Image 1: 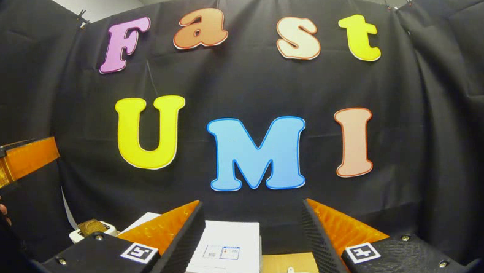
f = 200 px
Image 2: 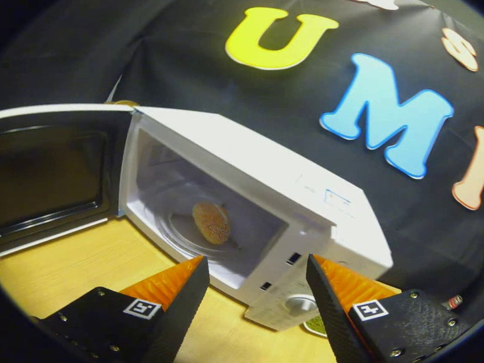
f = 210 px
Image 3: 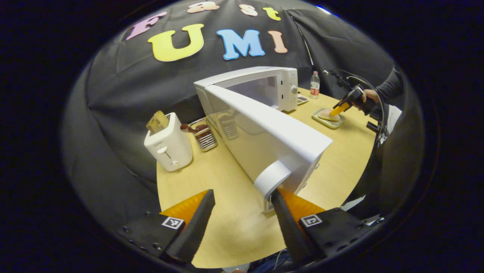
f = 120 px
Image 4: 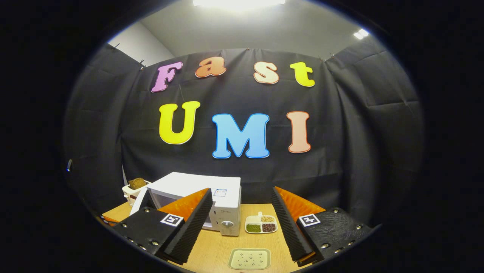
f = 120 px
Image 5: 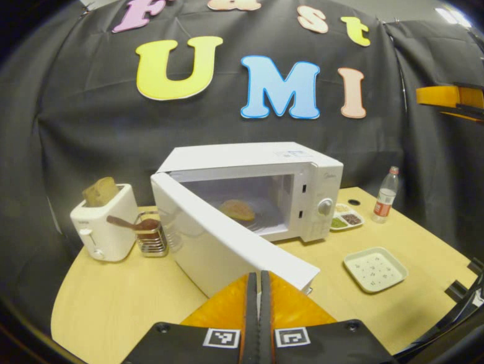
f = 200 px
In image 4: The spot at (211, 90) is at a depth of 28.3 inches.
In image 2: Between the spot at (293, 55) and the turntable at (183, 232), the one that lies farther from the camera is the spot at (293, 55).
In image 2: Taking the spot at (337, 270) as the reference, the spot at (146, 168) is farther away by 10.4 inches.
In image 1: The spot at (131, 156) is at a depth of 26.7 inches.
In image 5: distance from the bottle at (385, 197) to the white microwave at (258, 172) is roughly 19.6 inches
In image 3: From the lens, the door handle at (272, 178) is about 4.8 inches away.
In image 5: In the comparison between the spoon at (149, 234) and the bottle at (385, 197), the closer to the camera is the spoon.
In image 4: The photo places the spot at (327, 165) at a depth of 26.8 inches.
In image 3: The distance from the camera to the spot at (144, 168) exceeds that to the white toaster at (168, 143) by 11.8 inches.
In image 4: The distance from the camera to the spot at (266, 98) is 28.7 inches.
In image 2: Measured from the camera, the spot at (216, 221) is 13.7 inches away.
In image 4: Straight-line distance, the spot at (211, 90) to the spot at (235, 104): 7.8 inches.
